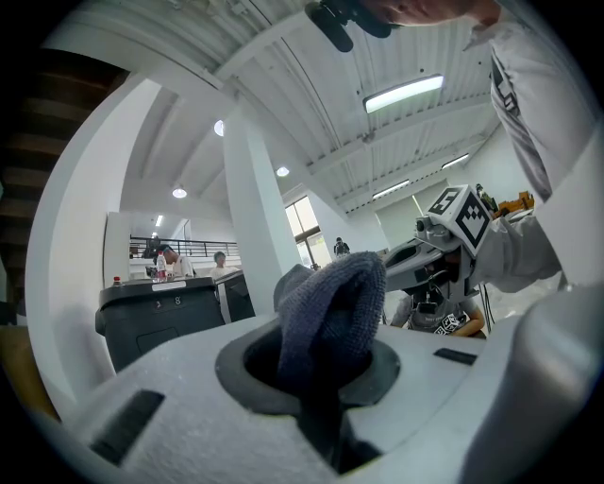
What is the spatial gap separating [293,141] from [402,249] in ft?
6.680

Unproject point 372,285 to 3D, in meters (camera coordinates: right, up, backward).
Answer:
(0.037, -0.023, -0.068)

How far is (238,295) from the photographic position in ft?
2.721

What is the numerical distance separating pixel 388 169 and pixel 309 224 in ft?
10.130

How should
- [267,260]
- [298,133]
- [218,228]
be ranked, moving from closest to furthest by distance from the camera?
[267,260] < [298,133] < [218,228]

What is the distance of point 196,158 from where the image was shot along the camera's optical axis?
222.2 cm

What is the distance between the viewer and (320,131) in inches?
65.06

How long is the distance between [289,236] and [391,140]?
9.514 feet

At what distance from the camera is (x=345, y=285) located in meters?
0.070

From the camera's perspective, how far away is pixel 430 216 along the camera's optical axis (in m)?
0.160

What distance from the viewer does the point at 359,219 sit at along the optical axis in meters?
4.980

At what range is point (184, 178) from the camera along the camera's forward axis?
256.7 centimetres

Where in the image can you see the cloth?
(332,303)

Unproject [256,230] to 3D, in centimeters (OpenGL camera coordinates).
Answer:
(-20.8, 5.0, -64.1)

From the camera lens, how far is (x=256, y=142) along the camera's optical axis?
816 millimetres

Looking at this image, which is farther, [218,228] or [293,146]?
[218,228]

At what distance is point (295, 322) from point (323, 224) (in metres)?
5.123

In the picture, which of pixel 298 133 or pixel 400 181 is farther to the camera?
pixel 400 181
